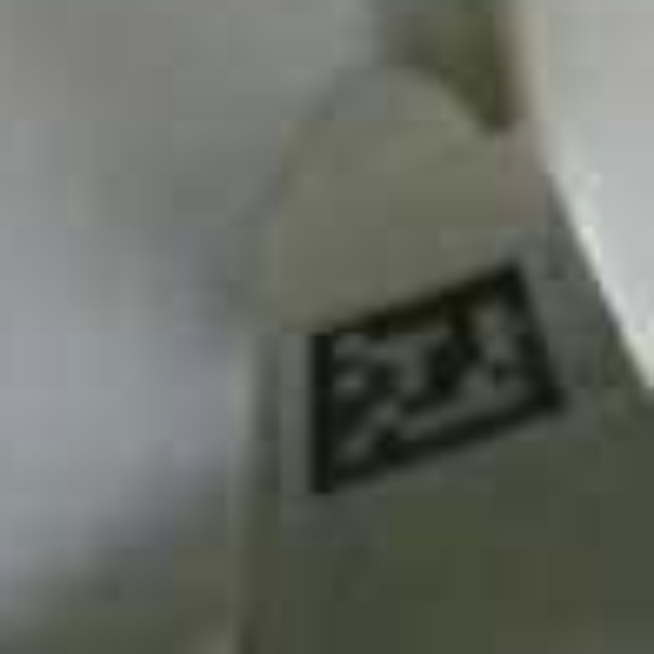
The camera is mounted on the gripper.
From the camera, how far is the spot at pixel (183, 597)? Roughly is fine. Around 6 inches.
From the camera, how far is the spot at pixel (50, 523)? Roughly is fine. Around 6 inches.
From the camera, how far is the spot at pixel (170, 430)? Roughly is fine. Around 6 inches.
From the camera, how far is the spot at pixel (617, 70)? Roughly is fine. Around 5 inches.
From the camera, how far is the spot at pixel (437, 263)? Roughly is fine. Around 4 inches.
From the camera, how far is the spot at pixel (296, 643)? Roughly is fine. Around 3 inches.
